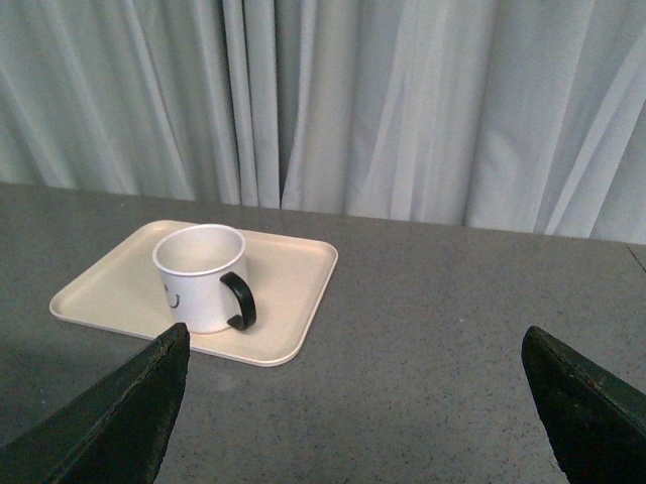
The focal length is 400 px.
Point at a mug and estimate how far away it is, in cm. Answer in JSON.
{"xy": [199, 273], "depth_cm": 39.4}
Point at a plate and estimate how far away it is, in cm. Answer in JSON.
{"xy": [293, 292], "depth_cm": 50.3}
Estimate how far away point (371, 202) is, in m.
0.65
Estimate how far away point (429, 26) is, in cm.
48.3
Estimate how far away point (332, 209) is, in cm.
69.8
